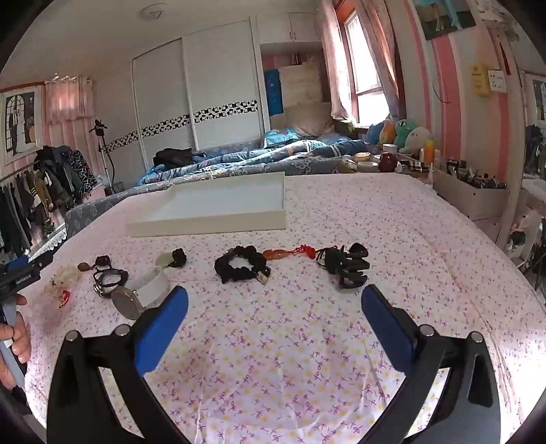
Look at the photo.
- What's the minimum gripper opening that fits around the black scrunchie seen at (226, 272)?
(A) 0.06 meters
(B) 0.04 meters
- A
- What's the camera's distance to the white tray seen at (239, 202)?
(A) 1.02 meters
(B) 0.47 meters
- B
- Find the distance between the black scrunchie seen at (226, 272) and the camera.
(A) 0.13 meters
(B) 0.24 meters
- B
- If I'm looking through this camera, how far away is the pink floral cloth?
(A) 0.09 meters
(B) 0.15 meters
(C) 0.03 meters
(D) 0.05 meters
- B
